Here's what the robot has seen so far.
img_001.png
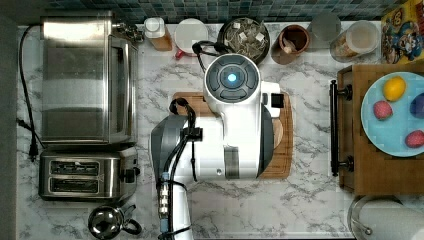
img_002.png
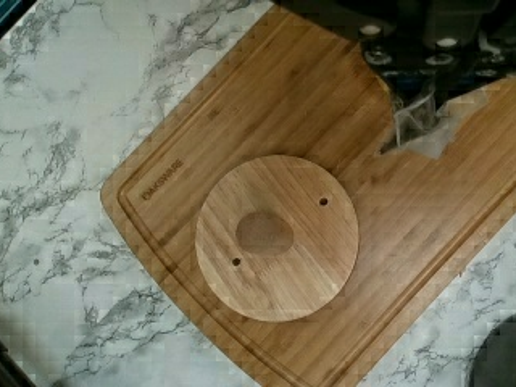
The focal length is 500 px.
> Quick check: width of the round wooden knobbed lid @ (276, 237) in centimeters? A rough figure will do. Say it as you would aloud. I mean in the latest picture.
Fourteen centimetres
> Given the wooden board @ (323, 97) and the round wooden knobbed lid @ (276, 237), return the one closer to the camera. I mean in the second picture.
The round wooden knobbed lid
